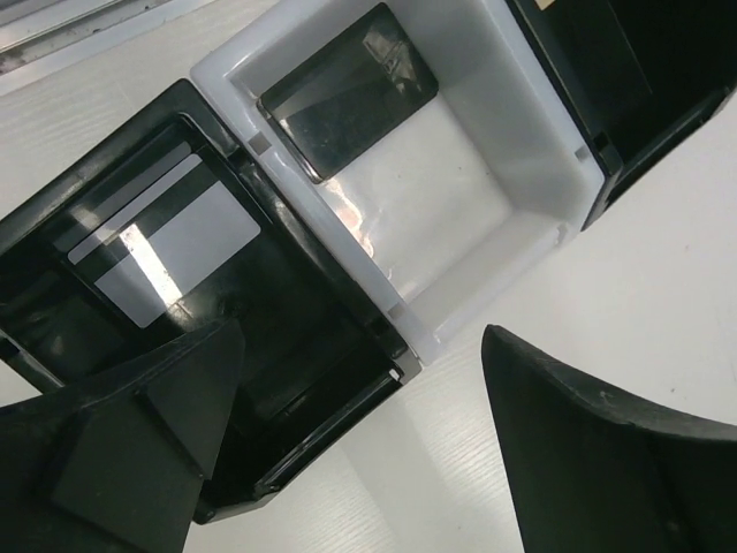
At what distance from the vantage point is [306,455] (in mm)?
240

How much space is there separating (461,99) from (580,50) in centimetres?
9.4

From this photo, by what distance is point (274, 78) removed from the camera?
22.8 cm

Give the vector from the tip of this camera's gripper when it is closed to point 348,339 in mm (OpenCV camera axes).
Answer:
(-11, 20, 127)

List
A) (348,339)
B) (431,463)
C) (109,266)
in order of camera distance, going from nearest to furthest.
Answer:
(109,266), (348,339), (431,463)

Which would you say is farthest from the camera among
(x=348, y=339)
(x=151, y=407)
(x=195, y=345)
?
(x=348, y=339)

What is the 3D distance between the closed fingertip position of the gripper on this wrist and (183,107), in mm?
106

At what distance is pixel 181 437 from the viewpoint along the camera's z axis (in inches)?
4.16

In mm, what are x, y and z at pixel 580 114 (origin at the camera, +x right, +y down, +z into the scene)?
(93, -74, 200)

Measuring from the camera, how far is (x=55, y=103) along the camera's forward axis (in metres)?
0.222

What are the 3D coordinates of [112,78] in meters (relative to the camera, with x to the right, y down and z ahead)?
(-0.132, -0.102, 0.226)

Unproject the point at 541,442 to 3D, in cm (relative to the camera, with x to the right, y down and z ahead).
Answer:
(3.6, 3.5, 9.6)

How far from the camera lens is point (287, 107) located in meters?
0.241

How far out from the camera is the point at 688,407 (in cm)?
35.0

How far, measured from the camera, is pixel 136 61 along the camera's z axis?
22.7 centimetres

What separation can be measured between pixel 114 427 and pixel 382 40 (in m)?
0.234

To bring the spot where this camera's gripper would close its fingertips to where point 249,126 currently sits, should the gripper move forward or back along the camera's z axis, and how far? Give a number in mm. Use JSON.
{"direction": "forward", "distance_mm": 22}

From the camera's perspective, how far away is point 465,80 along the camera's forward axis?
23.2cm

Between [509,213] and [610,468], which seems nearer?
[610,468]

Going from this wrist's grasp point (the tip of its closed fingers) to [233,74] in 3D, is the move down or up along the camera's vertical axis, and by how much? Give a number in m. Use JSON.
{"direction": "up", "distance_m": 0.094}

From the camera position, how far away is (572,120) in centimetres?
20.1

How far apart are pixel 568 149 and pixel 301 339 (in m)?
0.175

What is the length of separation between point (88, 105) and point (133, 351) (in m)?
0.131

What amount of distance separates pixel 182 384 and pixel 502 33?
18.2 cm

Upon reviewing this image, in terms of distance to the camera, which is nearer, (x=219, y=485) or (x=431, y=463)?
(x=219, y=485)

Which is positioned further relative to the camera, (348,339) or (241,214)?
(348,339)

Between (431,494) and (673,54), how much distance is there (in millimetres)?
319
